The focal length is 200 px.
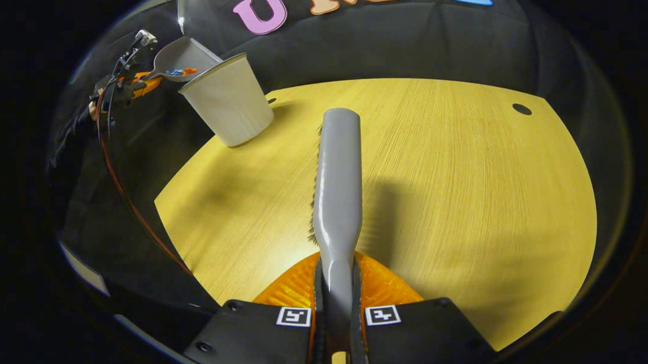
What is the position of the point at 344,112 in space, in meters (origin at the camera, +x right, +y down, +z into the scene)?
(0.015, -0.061, 0.146)

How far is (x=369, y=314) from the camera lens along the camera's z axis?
6.0 centimetres

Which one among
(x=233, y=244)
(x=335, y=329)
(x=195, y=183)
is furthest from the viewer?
(x=195, y=183)

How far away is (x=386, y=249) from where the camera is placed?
0.565 feet

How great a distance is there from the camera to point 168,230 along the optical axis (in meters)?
0.320

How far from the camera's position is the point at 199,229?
11.11 inches

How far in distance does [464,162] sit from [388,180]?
0.100 metres

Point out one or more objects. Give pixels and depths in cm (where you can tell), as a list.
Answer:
- wooden desktop (465, 195): 17.3 cm
- bin (231, 101): 33.3 cm
- red cable (128, 199)
- grey small broom (338, 178): 12.3 cm
- dustpan (185, 55)

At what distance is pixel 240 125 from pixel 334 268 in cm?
38.3

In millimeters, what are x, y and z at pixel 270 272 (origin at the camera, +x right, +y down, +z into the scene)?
(-59, 110, 192)

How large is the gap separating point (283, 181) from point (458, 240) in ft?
0.779

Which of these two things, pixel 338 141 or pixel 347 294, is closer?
pixel 347 294

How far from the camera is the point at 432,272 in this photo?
5.53 inches

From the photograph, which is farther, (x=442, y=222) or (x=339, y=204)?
(x=442, y=222)

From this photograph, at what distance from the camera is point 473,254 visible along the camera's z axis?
135 millimetres

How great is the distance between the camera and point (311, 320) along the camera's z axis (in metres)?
0.059

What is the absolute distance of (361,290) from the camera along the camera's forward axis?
86 mm

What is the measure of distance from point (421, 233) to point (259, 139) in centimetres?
37.2
